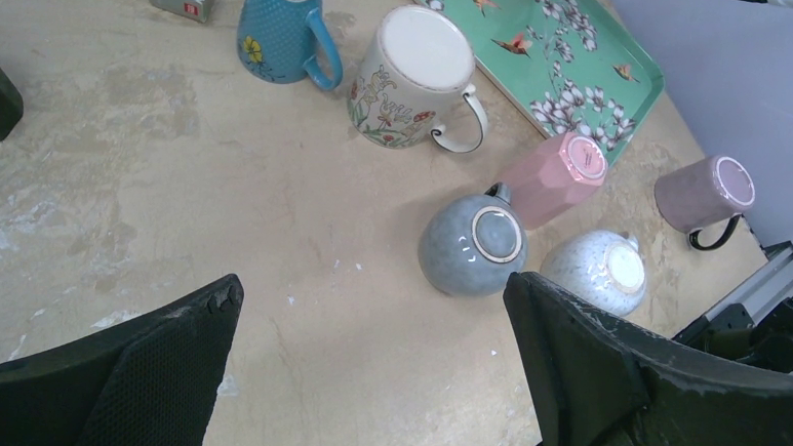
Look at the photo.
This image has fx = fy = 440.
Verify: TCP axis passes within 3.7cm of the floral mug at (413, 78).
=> no
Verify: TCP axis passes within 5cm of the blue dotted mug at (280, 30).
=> no
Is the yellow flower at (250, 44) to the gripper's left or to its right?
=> left
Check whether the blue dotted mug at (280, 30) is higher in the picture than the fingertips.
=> yes
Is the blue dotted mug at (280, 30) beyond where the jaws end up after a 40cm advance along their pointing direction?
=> no
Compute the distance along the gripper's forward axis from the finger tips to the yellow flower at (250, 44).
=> 32cm
